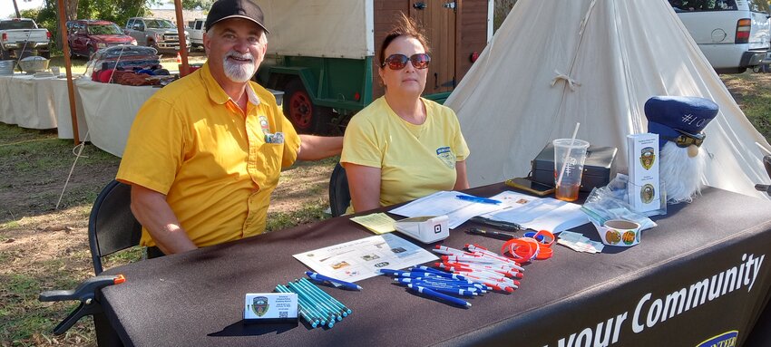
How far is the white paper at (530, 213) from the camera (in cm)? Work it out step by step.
Edges: (489, 213), (582, 225)
Physical size across the view ≈ 33.6 cm
Size in the image = sqrt((582 - 489)^2 + (225 - 213)^2) = 94 px
Focal length ≈ 590 px
Distance = focal length * physical size / size in the image = 590 * 33.6 / 94 = 210.9 cm
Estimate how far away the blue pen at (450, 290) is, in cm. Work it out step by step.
Edges: (418, 287), (477, 292)
Physical size across the view ≈ 15.0 cm
Size in the image = sqrt((477 - 418)^2 + (292 - 287)^2) = 59 px
Distance = focal length * physical size / size in the image = 590 * 15.0 / 59 = 150.0 cm
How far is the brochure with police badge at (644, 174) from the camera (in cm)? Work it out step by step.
Edges: (642, 133), (646, 214)
Physical size across the view ≈ 29.8 cm
Size in the image = sqrt((646 - 642)^2 + (214 - 133)^2) = 81 px
Distance = focal length * physical size / size in the image = 590 * 29.8 / 81 = 217.1 cm
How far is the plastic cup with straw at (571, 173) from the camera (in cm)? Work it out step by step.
Edges: (571, 138), (571, 201)
Physical size across the view ≈ 25.0 cm
Size in the image = 201 - 138 = 63 px
Distance = focal length * physical size / size in the image = 590 * 25.0 / 63 = 234.1 cm
